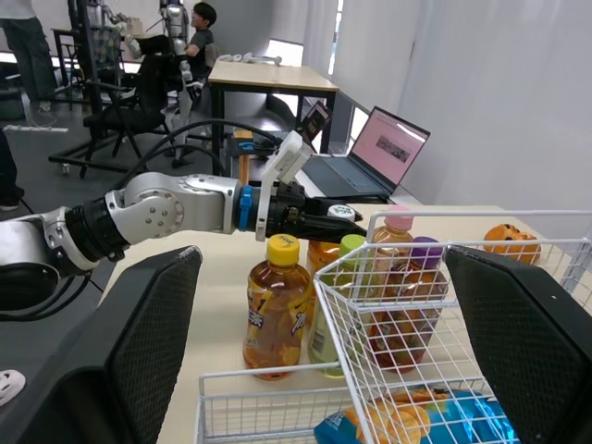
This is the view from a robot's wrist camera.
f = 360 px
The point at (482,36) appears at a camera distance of 0.965 m.
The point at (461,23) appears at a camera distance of 1.040 m.
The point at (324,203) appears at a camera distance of 0.399 m.
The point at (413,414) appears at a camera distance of 0.249 m.
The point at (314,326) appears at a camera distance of 0.381 m.
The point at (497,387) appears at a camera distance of 0.079 m.
